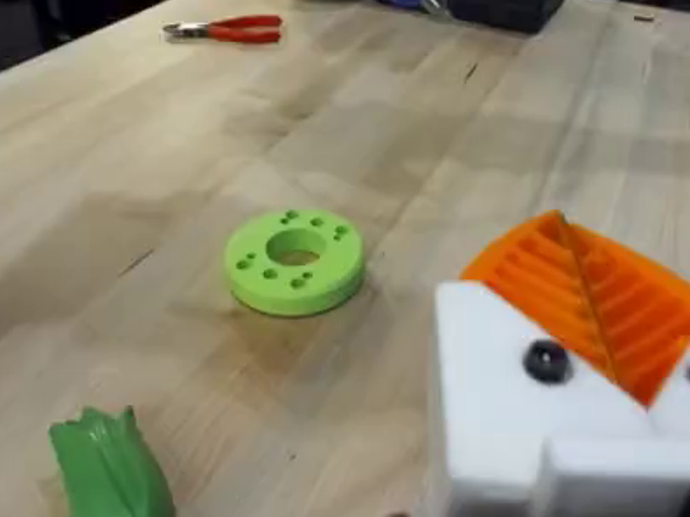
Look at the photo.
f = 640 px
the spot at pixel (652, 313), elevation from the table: 0.209 metres
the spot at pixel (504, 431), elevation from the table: 0.218 metres
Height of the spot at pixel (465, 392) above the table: 0.217 metres
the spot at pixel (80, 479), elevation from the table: 0.029 metres
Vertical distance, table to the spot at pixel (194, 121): 0.000 metres
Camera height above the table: 0.285 metres
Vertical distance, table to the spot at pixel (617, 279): 0.209 metres
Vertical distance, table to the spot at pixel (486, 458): 0.219 metres
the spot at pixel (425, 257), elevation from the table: 0.000 metres
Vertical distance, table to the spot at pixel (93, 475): 0.031 metres
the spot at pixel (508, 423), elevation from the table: 0.218 metres
